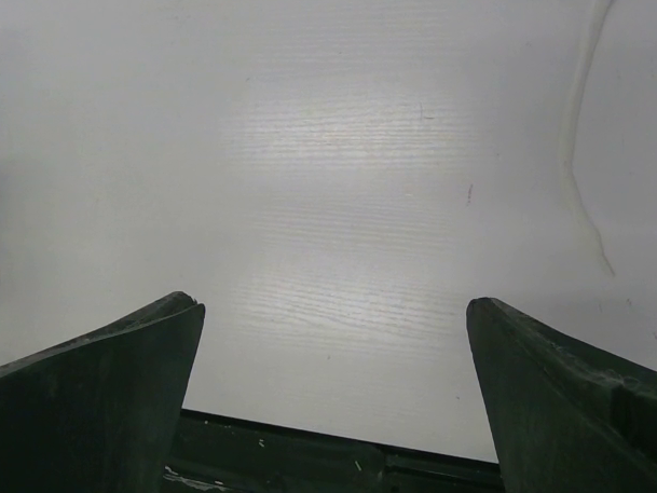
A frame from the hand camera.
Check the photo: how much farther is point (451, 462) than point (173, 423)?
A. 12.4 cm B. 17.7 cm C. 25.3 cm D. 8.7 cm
C. 25.3 cm
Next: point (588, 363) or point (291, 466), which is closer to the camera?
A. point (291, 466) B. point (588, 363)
B. point (588, 363)
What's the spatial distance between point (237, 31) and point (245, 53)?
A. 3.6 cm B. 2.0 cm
B. 2.0 cm
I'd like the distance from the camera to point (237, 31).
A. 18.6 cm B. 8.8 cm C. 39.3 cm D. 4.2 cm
C. 39.3 cm
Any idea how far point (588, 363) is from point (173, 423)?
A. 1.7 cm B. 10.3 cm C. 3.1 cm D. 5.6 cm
B. 10.3 cm
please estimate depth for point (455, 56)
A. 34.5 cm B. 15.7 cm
A. 34.5 cm
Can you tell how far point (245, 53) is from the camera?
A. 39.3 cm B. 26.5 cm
A. 39.3 cm
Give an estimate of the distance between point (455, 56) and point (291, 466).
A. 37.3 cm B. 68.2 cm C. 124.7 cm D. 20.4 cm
A. 37.3 cm
